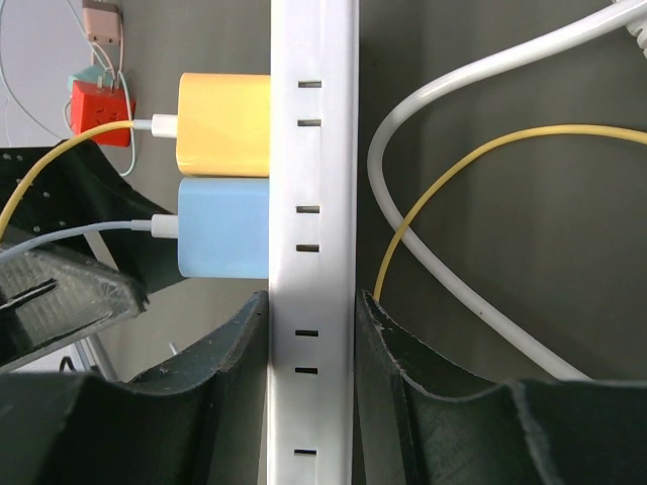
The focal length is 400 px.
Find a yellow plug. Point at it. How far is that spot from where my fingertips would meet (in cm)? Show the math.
Where the fingertips would meet: pixel (313, 299), depth ≈ 14.9 cm
Yellow plug: pixel (223, 108), depth ≈ 15.6 cm
Ahead = object depth − fingertip depth = 15.6 − 14.9 = 0.7 cm
Right of the fingertips ≈ -3.6 cm
Down from the fingertips ≈ -7.5 cm
Distance = √(ahead² + right² + down²) = √(0.7² + (-3.6)² + (-7.5)²) = 8.3 cm
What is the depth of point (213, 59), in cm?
32.4
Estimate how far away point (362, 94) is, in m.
0.201
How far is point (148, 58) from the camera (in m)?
0.448
